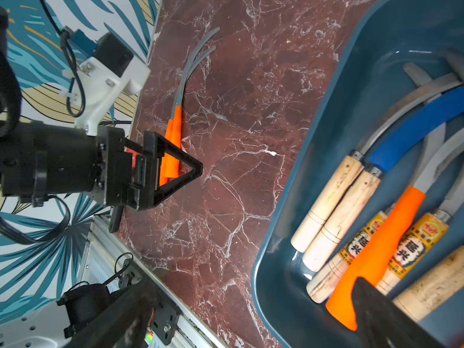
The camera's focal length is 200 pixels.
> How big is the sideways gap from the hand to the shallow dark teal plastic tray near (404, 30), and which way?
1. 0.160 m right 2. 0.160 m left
1.
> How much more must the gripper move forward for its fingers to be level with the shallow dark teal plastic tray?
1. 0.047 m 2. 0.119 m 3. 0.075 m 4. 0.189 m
4.
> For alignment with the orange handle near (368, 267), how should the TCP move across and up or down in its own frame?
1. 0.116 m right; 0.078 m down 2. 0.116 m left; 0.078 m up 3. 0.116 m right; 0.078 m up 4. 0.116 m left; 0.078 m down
1.
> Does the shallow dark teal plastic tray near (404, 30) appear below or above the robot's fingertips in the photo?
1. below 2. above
2.
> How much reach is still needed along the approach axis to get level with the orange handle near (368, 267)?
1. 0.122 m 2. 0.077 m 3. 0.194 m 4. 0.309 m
2.
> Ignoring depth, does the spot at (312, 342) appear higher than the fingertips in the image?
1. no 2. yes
1.
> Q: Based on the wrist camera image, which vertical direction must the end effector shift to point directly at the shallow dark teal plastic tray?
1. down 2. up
2.
